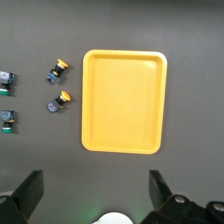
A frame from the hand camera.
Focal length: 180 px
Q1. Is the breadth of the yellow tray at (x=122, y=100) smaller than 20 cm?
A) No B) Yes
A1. A

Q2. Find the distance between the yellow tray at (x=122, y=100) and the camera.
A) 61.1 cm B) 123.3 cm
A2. A

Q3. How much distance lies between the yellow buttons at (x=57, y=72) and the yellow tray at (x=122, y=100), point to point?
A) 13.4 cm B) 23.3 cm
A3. B

